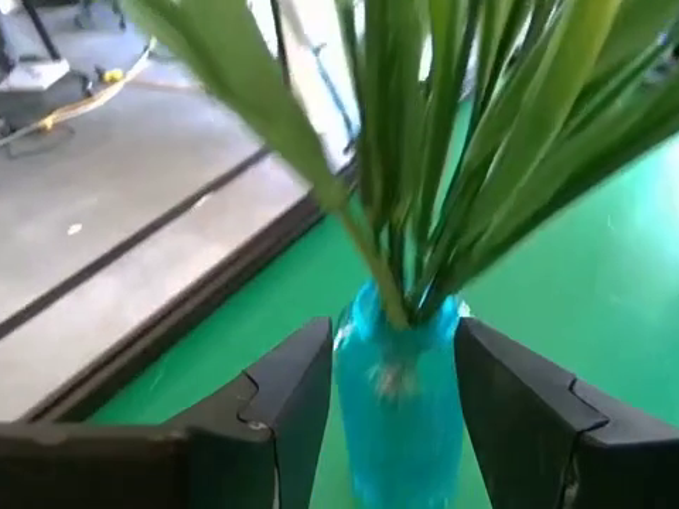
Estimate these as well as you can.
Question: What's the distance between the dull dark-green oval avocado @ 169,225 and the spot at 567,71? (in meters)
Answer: I don't see any dull dark-green oval avocado in this image.

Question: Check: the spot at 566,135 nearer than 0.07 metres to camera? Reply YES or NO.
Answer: NO.

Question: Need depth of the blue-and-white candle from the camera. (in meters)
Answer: The camera can't see the blue-and-white candle from here.

